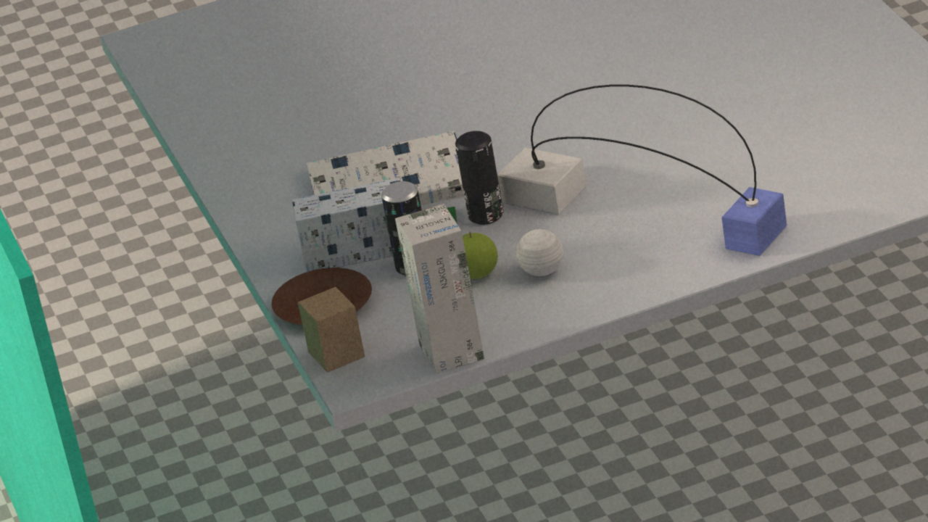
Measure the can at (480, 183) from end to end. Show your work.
Actual size ≈ 14.1 cm
Opposite edges: (471, 131), (487, 223)
Size in the image = sqrt((487 - 471)^2 + (223 - 131)^2) = 93 px
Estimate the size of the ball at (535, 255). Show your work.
Actual size ≈ 6.5 cm
Opposite edges: (523, 268), (555, 236)
Size in the image = sqrt((555 - 523)^2 + (268 - 236)^2) = 45 px
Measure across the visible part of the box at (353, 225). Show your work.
Actual size ≈ 12.8 cm
Opposite edges: (298, 236), (385, 219)
Size in the image = sqrt((385 - 298)^2 + (236 - 219)^2) = 89 px
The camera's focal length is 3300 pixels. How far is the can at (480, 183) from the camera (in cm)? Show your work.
Depth = focal length * actual size / size in the image = 3300 * 14.1 / 93 = 500.3 cm
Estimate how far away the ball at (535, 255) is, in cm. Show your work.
Depth = focal length * actual size / size in the image = 3300 * 6.5 / 45 = 476.7 cm
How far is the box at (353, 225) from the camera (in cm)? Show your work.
Depth = focal length * actual size / size in the image = 3300 * 12.8 / 89 = 474.6 cm
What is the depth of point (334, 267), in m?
4.804
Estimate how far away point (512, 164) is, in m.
4.875
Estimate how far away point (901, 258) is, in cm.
590.0
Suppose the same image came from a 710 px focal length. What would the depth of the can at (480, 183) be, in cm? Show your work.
Depth = focal length * actual size / size in the image = 710 * 14.1 / 93 = 107.6 cm
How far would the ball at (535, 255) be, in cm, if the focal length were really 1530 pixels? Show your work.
Depth = focal length * actual size / size in the image = 1530 * 6.5 / 45 = 221.0 cm
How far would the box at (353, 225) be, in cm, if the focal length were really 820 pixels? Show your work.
Depth = focal length * actual size / size in the image = 820 * 12.8 / 89 = 117.9 cm
